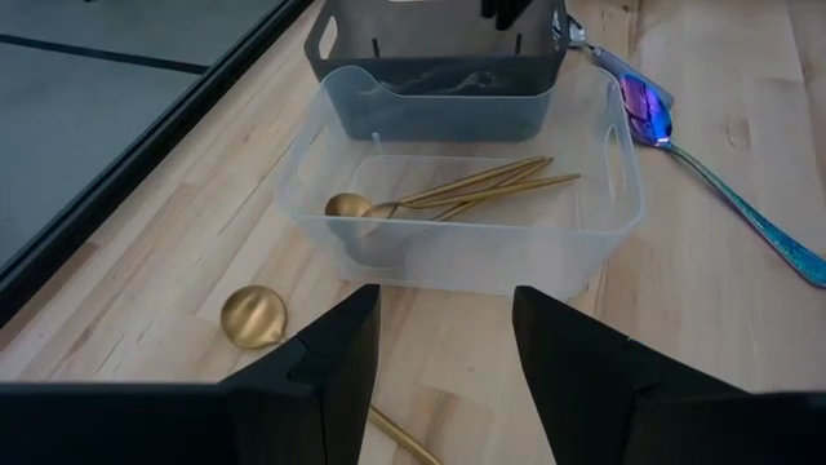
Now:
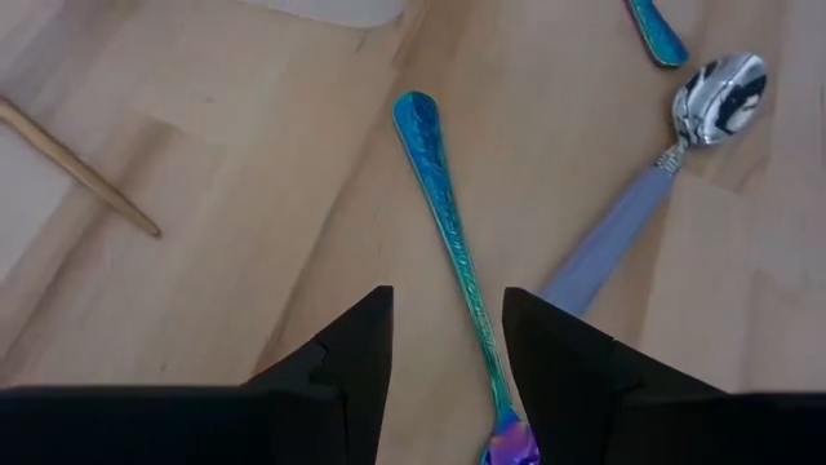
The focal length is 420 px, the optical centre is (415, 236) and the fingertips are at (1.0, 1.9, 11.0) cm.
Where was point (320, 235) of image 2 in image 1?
out of view
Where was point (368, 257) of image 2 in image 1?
out of view
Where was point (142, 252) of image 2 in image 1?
out of view
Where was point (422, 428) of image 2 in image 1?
out of view
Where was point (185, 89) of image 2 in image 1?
[454, 363]
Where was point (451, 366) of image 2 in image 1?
out of view
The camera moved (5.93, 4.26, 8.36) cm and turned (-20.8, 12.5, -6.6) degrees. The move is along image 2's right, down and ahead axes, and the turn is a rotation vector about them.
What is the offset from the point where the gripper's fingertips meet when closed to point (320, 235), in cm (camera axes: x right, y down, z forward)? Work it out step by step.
Match in image 1: out of view, so can't triangulate
Estimated depth ≈ 16.4 cm
Right of the camera = (x − centre x) × depth ÷ focal length = (320 − 415) × 16.4 ÷ 420 = -3.7 cm
Down from the camera = (y − centre y) × depth ÷ focal length = (235 − 236) × 16.4 ÷ 420 = 0.0 cm
Offset = (right, down, depth) − fingertips = (-3.7, 0.0, 16.4) − (1.0, 1.9, 11.0) = (-4.7, -1.9, 5.4) cm
If I closed now, would that point be between the fingertips? no
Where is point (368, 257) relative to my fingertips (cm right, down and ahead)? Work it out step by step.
Match in image 1: out of view, so can't triangulate
Estimated depth ≈ 16.5 cm
Right of the camera = (x − centre x) × depth ÷ focal length = (368 − 415) × 16.5 ÷ 420 = -1.8 cm
Down from the camera = (y − centre y) × depth ÷ focal length = (257 − 236) × 16.5 ÷ 420 = 0.8 cm
Offset = (right, down, depth) − fingertips = (-1.8, 0.8, 16.5) − (1.0, 1.9, 11.0) = (-2.8, -1.1, 5.5) cm
If I closed now, would that point be between the fingertips? no
